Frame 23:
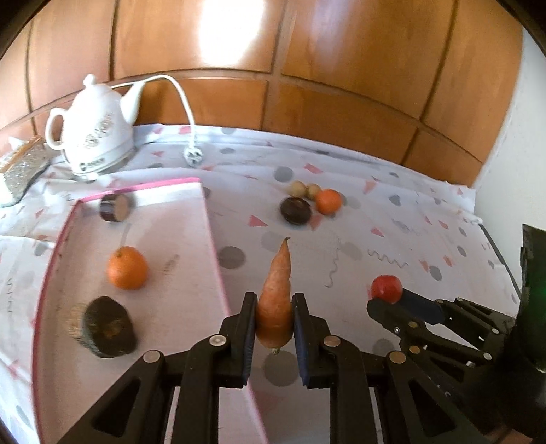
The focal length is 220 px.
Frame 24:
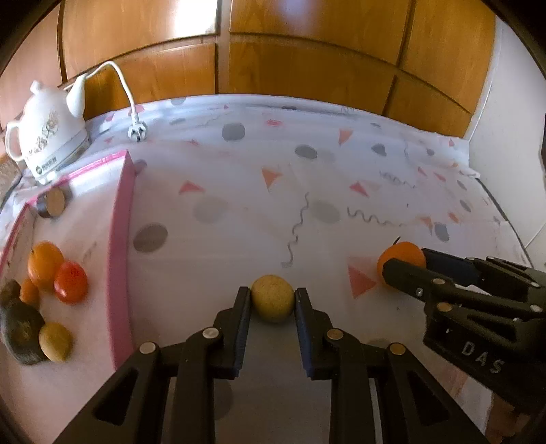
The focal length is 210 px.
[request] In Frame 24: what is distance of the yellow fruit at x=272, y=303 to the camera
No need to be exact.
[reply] It's 4 in away.
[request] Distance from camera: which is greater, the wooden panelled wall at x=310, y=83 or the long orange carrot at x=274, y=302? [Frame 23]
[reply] the wooden panelled wall
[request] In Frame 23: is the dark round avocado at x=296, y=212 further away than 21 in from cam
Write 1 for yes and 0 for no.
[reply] 0
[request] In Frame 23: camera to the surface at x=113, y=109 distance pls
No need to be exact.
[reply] I'd estimate 10 in.
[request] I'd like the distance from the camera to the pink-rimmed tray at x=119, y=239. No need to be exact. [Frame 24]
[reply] About 5 in.
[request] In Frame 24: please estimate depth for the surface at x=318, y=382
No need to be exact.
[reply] Close to 4 in.
